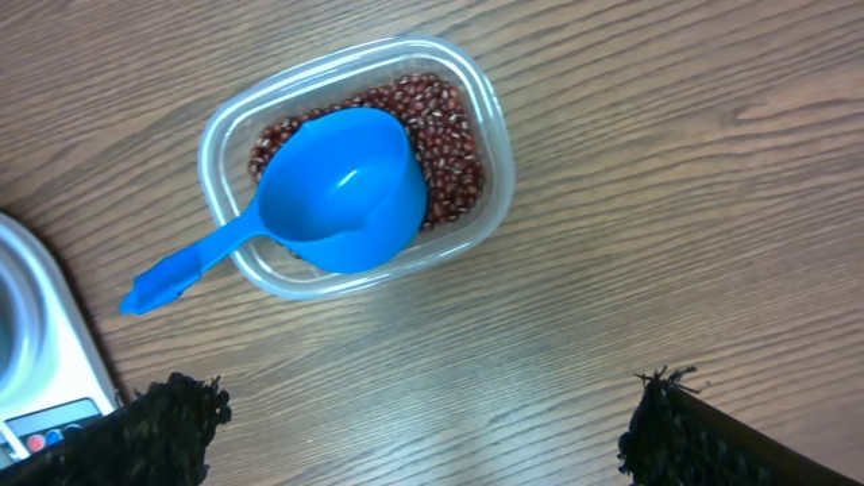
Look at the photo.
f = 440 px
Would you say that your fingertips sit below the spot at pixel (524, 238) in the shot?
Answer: yes
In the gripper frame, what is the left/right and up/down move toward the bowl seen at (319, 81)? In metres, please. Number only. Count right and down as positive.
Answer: [-0.058, -0.052]
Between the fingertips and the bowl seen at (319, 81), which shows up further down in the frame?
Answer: the fingertips
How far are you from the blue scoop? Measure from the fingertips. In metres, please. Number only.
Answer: 0.189
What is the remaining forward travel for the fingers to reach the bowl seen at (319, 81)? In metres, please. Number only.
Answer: 0.168
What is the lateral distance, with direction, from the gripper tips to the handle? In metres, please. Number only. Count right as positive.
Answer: -0.129
